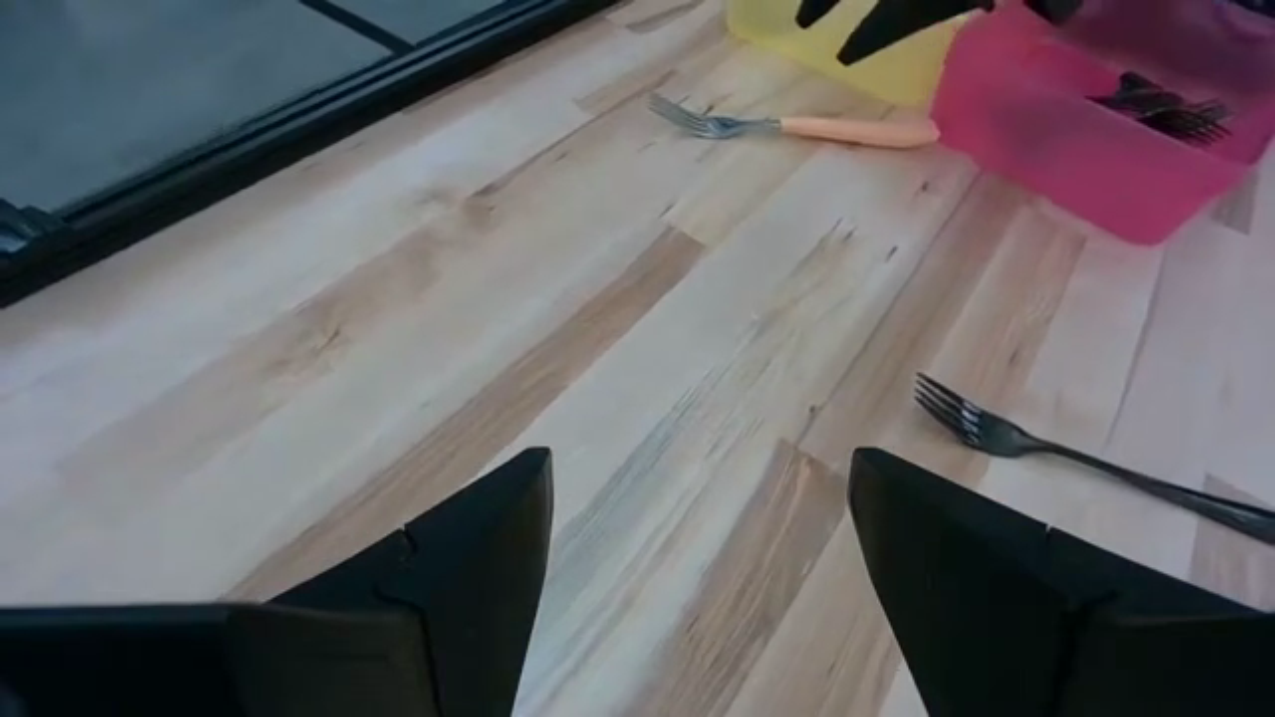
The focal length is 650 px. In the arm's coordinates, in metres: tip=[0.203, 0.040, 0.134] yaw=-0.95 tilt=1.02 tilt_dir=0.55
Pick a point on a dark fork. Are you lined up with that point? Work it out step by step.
Dark fork: at (985, 431)
Going straight down, the gripper lands at: (628, 679)
Gap right in the image ≈ 0.169 m
Gap up in the image ≈ 0.110 m
Image right, in the arm's axes = (cos(yaw), sin(yaw)) = (cos(-0.95), sin(-0.95)) = (0.582, -0.813)
Image up, in the arm's axes = (-sin(yaw), cos(yaw)) = (0.813, 0.582)
Move = gap right × image right + gap up × image up = 0.169 × (0.582, -0.813) + 0.110 × (0.813, 0.582) = (0.188, -0.073) m
New position = tip + move = (0.203, 0.040) + (0.188, -0.073) = (0.391, -0.033) m
Length of the move = √(0.188² + (-0.073)²) = 0.202 m
Lined up (within 0.02 m)? 0.202 ≥ 0.02, so no
